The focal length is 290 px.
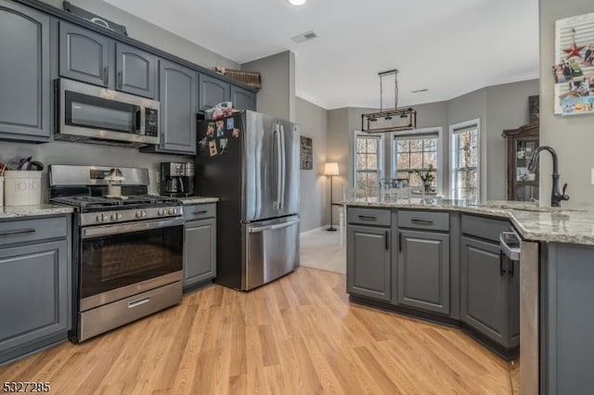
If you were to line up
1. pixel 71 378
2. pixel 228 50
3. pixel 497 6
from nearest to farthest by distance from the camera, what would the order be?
pixel 71 378 → pixel 497 6 → pixel 228 50

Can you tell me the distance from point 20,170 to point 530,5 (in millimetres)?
4710

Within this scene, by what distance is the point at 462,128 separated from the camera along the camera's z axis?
231 inches

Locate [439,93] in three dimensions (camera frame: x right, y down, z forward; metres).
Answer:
(2.93, -2.15, 5.93)

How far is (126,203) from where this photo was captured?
2195mm

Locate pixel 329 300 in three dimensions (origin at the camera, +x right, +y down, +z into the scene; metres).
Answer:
(0.30, 0.97, 2.72)

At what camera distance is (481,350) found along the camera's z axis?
6.21 feet

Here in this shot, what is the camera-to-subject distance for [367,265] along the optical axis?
2.52 meters

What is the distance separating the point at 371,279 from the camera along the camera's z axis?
98.1 inches

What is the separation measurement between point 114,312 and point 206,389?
3.46ft

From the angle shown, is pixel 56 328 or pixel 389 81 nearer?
pixel 56 328

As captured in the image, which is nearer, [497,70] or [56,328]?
[56,328]

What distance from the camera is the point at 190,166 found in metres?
3.17

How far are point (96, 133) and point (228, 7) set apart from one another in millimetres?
1703

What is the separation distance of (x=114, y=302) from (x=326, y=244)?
354 centimetres

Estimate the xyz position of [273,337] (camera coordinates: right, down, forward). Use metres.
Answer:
(-0.17, 1.00, 2.06)

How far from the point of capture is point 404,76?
4887mm

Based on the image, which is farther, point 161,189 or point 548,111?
point 161,189

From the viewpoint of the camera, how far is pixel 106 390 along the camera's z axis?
1.51 m

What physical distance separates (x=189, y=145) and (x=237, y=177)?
689mm

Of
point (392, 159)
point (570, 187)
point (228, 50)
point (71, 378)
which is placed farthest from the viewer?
point (392, 159)

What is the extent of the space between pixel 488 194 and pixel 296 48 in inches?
168

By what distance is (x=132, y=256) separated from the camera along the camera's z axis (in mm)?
2242
